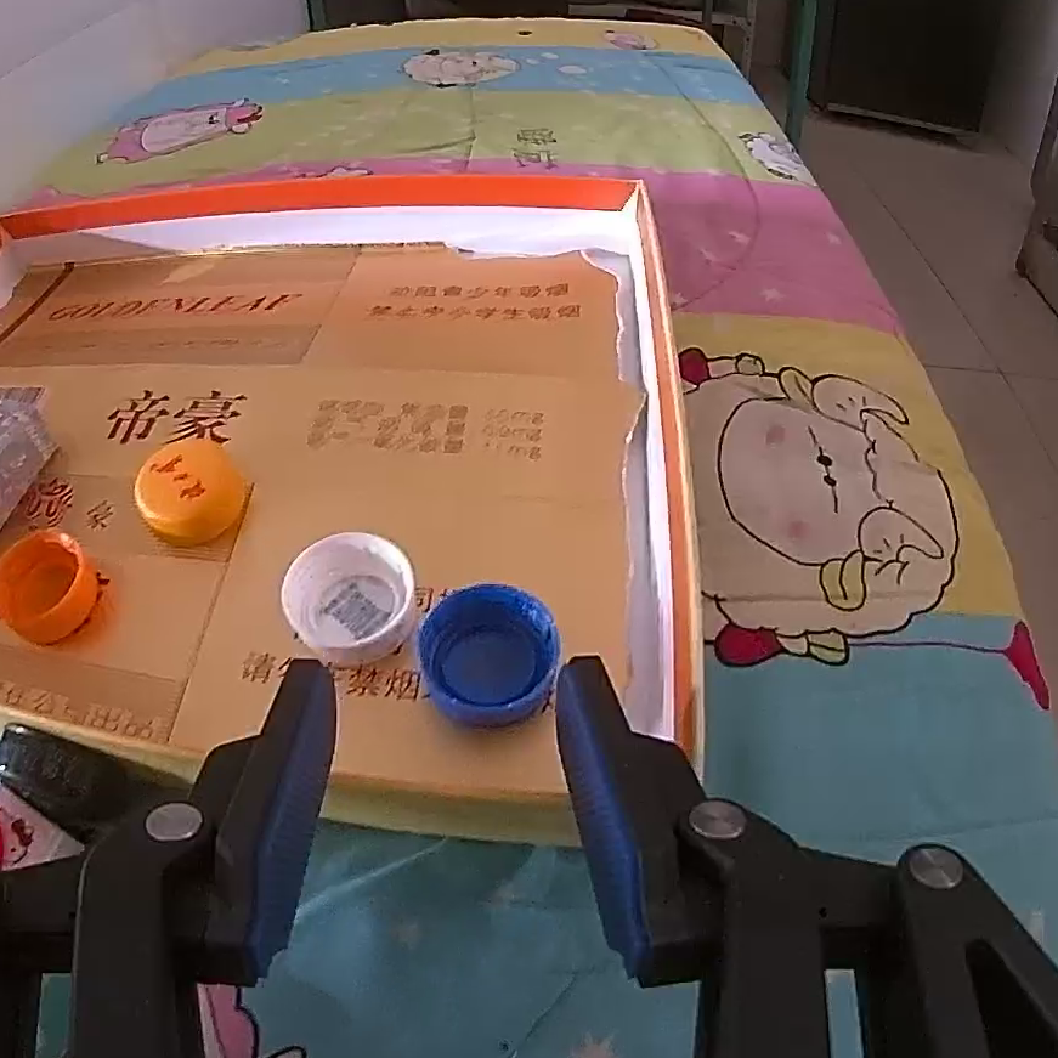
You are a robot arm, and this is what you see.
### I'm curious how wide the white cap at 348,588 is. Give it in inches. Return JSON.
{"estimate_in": 1.2}

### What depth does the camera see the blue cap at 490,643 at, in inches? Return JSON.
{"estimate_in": 6.4}

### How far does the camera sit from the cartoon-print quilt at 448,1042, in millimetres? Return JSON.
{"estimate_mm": 111}

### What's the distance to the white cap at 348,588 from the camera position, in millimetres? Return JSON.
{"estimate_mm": 174}

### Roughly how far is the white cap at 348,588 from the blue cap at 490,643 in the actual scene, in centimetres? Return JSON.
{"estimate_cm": 3.6}

